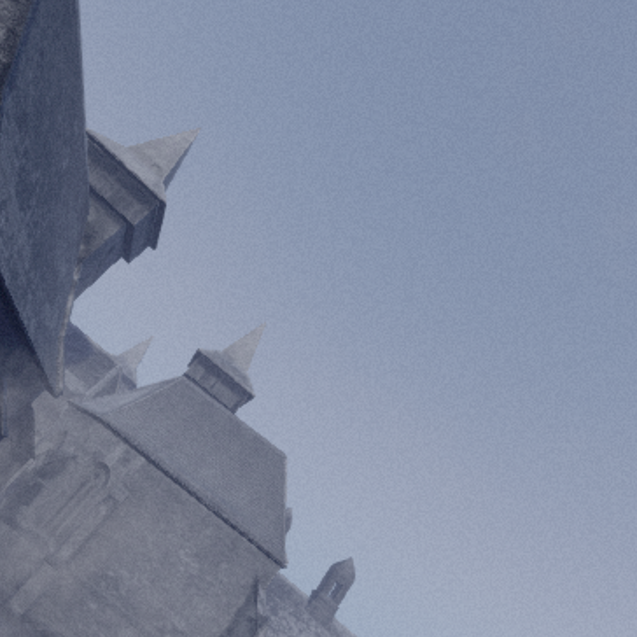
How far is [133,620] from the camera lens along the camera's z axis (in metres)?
20.2

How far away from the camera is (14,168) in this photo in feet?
35.4

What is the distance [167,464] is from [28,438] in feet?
19.9

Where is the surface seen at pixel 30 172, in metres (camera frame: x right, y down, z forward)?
(-6.32, -3.14, 12.02)

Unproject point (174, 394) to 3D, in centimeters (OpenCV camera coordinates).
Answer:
(-723, 383, 2684)

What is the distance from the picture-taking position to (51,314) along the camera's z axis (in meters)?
17.7

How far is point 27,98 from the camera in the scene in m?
10.8

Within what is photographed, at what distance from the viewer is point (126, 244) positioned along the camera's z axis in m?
23.9

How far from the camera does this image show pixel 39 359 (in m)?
15.0

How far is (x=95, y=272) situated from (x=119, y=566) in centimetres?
1218

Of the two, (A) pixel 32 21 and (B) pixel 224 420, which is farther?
(B) pixel 224 420

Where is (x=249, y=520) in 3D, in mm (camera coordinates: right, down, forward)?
(-3064, 8743, 23180)

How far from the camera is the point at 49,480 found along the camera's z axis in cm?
2158

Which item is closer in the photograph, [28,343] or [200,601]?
[28,343]

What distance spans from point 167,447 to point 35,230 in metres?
13.2

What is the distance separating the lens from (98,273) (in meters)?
23.9

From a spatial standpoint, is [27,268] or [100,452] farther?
[100,452]

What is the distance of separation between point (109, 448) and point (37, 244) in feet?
38.8

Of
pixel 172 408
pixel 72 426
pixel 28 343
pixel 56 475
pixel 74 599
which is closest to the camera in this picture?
pixel 28 343

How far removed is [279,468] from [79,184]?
611 inches

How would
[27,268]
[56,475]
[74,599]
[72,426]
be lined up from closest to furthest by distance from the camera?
[27,268] → [74,599] → [56,475] → [72,426]

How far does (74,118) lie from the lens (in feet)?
51.6

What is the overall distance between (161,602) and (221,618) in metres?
2.44
